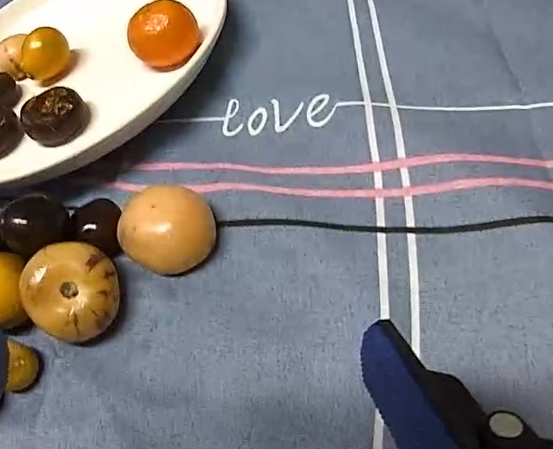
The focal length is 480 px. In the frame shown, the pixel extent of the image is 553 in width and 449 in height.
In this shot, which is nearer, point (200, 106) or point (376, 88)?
point (376, 88)

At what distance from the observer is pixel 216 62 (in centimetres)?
29.9

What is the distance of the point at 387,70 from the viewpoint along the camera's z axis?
260 millimetres

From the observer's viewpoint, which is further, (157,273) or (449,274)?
(157,273)

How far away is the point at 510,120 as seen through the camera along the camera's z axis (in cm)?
22.3

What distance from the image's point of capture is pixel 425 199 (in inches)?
8.39

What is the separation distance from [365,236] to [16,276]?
6.41 inches

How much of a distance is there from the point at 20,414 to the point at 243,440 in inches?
4.17

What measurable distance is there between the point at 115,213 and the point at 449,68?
199 millimetres

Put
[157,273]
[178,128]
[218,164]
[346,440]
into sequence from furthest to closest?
[178,128]
[218,164]
[157,273]
[346,440]

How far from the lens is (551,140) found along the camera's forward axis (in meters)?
0.212

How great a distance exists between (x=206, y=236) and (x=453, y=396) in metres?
0.148

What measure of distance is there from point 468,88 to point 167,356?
0.667 ft

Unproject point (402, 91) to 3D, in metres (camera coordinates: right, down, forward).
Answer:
(0.070, -0.071, 0.250)

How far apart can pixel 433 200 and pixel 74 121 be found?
20.9 centimetres

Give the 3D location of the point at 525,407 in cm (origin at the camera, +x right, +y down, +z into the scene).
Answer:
(9.9, 7.0, 15.8)

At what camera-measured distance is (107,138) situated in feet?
0.769

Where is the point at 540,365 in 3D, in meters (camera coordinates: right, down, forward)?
(0.106, 0.056, 0.164)

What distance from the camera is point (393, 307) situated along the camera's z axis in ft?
0.634

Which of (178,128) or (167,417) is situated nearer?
(167,417)

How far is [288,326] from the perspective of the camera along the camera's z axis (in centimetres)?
19.7

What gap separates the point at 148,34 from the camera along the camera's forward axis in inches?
10.78

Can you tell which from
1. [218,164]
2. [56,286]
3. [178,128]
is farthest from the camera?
[178,128]
